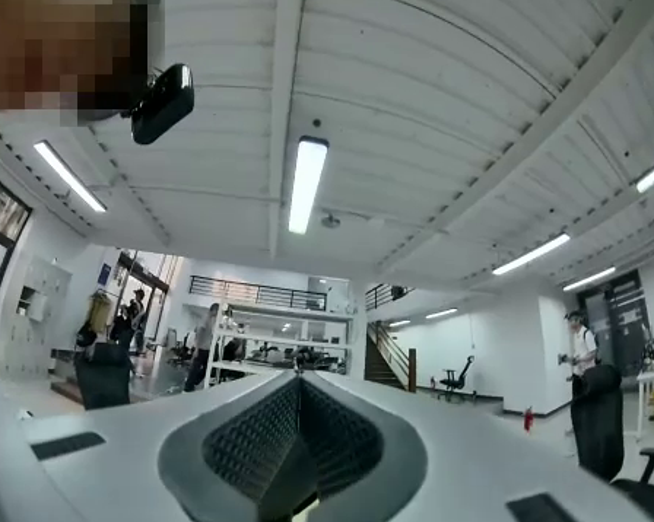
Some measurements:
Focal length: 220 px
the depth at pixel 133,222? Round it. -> 2.9 m
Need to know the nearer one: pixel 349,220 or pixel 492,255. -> pixel 349,220
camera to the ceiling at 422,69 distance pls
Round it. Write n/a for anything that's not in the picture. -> 1.1 m
